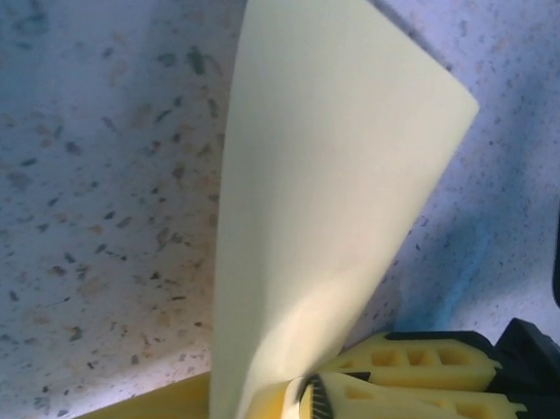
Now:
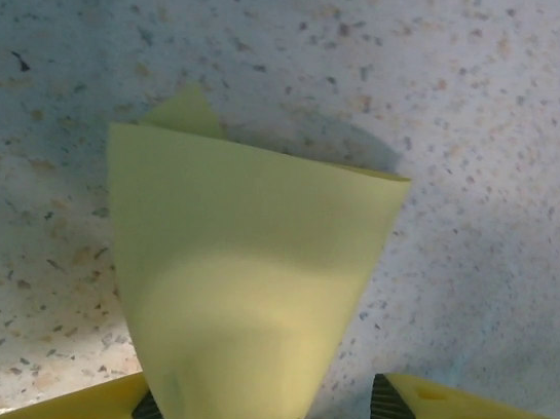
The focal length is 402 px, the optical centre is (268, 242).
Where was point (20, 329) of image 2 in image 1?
[66, 211]
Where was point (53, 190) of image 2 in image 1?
[115, 15]
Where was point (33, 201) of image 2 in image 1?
[90, 27]
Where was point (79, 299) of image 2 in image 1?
[136, 176]
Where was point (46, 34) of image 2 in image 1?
out of view
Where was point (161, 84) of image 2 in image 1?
out of view
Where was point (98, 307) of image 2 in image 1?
[156, 190]
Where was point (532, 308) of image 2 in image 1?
[539, 242]
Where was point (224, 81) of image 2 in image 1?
out of view
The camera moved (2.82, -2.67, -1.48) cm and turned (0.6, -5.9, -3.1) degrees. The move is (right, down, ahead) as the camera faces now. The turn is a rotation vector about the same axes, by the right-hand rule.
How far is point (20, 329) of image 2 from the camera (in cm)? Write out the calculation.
Same point in image 1: (66, 211)
Lens distortion: small
Corrected for the turn = (66, 211) rotated by (-0.6, 5.9, 3.1) degrees = (117, 207)
Parallax in y = 207 - 329 = -122 px
Pixels from centre = 207 - 242 = -35 px
Depth = (focal length × move down - pixels from centre × move ahead) / parallax = (402 × (-2.67) - (-35) × (-1.48)) / (-122) = (-1073.34 - 51.8) / (-122) = -1125.14 / (-122) = 9.2 cm
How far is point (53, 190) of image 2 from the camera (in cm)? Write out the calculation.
Same point in image 1: (115, 15)
Lens distortion: small
Corrected for the turn = (115, 15) rotated by (-0.6, 5.9, 3.1) degrees = (173, 21)
Parallax in y = 21 - 190 = -169 px
Pixels from centre = 21 - 242 = -221 px
Depth = (focal length × move down - pixels from centre × move ahead) / parallax = (402 × (-2.67) - (-221) × (-1.48)) / (-169) = (-1073.34 - 327.08) / (-169) = -1400.42 / (-169) = 8.3 cm
